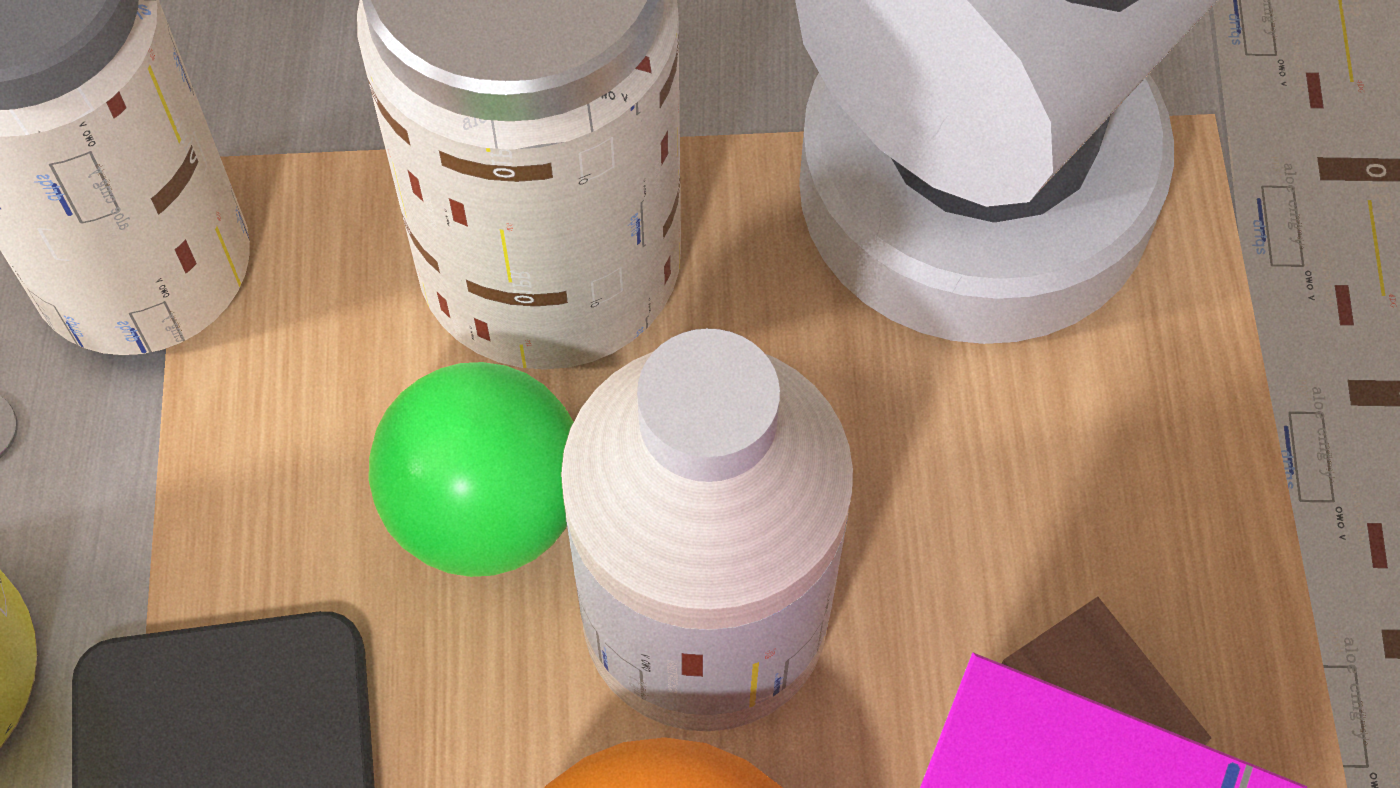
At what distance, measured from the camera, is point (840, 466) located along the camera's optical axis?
0.455 m

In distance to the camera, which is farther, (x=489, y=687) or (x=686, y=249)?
(x=686, y=249)

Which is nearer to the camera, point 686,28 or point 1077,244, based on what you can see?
point 1077,244

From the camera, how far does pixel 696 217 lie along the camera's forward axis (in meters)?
0.598

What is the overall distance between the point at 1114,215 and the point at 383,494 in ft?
0.706

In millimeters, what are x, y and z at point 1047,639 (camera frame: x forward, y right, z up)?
(509, 88, -62)

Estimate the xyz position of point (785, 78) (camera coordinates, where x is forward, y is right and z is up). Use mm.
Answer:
(623, 27, 98)

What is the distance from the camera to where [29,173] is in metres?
0.484

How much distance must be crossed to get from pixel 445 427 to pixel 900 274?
0.136 metres

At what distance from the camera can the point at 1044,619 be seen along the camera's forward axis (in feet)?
1.782

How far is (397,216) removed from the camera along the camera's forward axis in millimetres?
598

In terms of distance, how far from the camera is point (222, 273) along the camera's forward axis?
1.856ft

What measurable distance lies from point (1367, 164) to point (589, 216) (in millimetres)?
1326

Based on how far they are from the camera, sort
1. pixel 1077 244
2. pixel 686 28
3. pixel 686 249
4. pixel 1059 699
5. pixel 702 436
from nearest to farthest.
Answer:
pixel 1059 699 < pixel 702 436 < pixel 1077 244 < pixel 686 249 < pixel 686 28

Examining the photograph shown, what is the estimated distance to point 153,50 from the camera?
0.483 meters

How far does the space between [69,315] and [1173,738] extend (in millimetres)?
334

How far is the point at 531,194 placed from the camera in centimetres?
48.5
